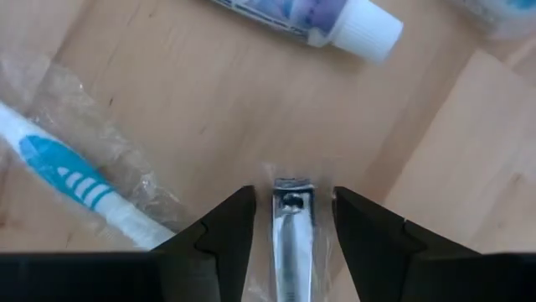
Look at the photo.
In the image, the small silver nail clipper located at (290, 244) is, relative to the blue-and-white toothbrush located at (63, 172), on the right.
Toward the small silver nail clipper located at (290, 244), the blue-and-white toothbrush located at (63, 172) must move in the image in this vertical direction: down.
